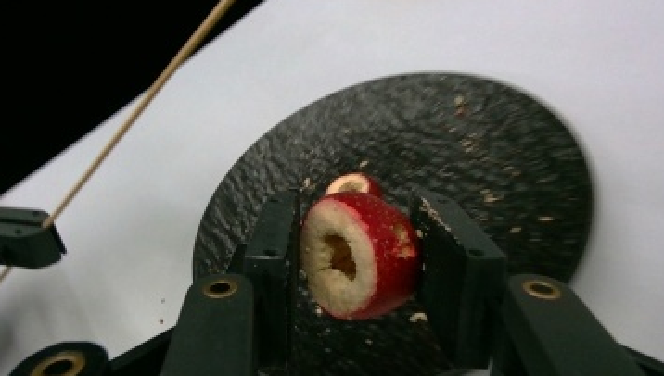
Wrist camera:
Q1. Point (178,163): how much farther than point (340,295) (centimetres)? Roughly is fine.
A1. 27

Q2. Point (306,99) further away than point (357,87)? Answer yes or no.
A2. yes

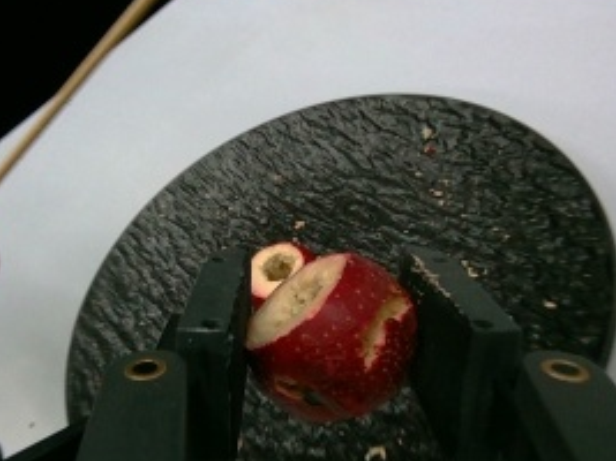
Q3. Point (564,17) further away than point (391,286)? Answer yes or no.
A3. yes

